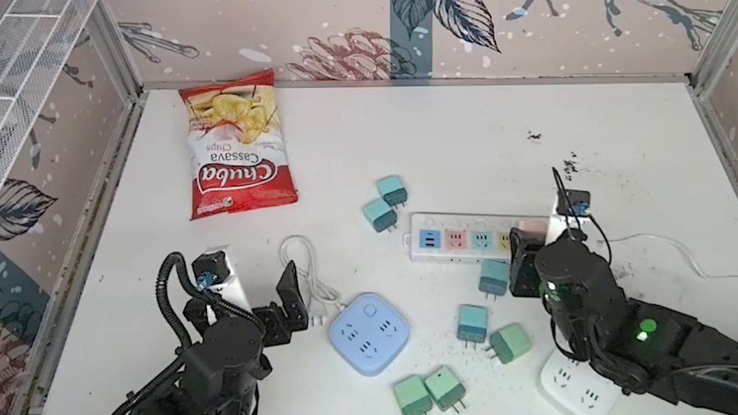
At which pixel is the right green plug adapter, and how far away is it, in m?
(447, 392), 0.820 m
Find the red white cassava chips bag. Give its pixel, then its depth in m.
(239, 161), 1.061 m
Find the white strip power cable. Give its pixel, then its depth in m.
(611, 189), 1.068 m
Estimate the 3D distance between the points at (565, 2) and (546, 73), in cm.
18.3
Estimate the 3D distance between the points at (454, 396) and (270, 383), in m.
0.264
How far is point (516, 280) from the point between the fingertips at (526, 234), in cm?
11.0
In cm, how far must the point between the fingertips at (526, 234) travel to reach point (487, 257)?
14.6
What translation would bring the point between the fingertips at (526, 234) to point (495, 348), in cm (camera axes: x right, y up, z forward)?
-3.3, -17.6, 5.3
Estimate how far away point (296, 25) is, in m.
1.180
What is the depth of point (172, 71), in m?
1.261
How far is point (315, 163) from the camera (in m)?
1.096
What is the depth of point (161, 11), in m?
1.145
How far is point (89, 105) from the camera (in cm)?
113.7
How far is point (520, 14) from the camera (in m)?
1.169
